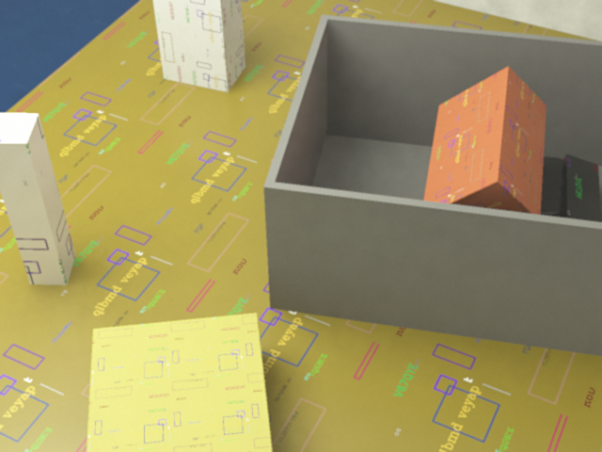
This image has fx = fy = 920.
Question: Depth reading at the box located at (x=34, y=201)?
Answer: It's about 35.4 inches away.

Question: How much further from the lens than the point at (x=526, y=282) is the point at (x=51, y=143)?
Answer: The point at (x=51, y=143) is 11.8 inches farther back.

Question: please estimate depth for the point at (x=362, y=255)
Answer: Looks like 34.5 inches.

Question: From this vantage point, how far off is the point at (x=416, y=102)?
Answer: It's roughly 43.2 inches from the lens.

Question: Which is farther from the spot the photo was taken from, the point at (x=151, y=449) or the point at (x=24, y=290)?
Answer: The more distant is the point at (x=24, y=290).

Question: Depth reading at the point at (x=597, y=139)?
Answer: About 42.7 inches from the camera.

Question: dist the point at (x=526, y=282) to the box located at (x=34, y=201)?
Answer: The distance is about 18.9 inches.

